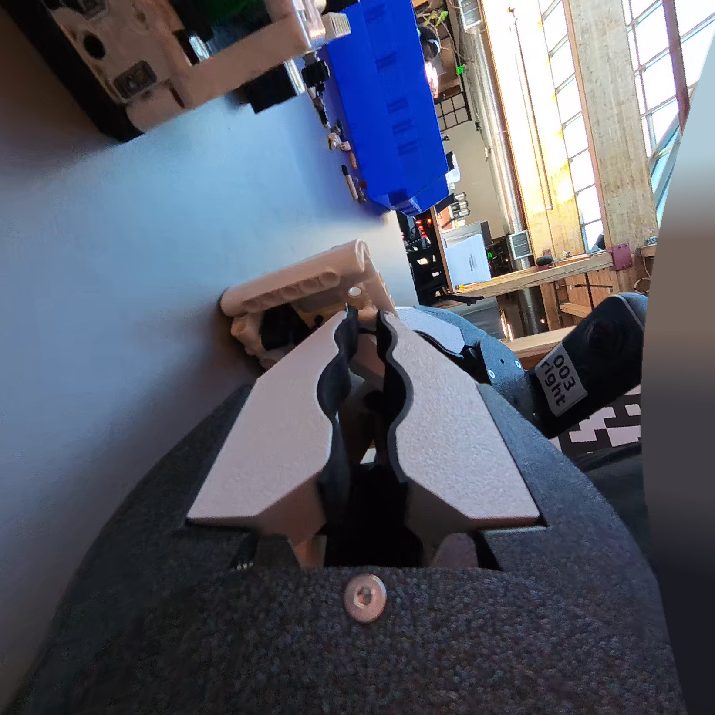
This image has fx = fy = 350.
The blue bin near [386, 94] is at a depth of 40.4 cm.
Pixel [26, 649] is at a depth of 6.6 cm.
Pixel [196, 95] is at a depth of 9.8 cm.
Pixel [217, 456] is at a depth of 7.7 cm.
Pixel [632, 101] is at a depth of 414.4 cm.
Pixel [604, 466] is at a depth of 32.9 cm.
